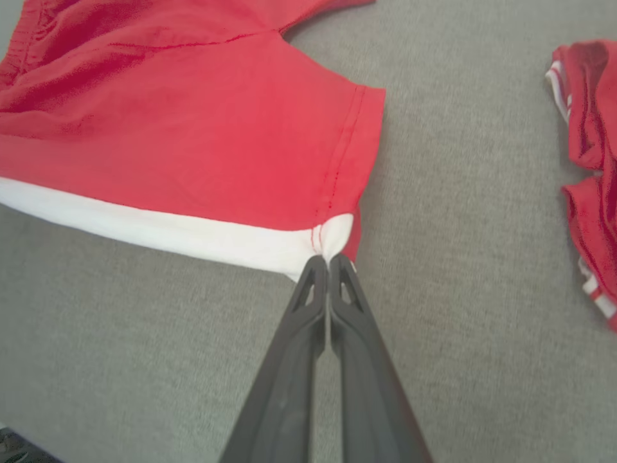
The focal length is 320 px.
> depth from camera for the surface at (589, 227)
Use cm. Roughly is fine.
About 14 cm.
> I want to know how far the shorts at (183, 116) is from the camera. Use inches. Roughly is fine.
About 10 in.
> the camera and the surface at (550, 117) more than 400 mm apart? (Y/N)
N.
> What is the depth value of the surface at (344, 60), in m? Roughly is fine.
About 0.24 m.
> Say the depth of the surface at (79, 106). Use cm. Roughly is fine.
About 26 cm.
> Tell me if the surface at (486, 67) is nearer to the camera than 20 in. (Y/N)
Y.
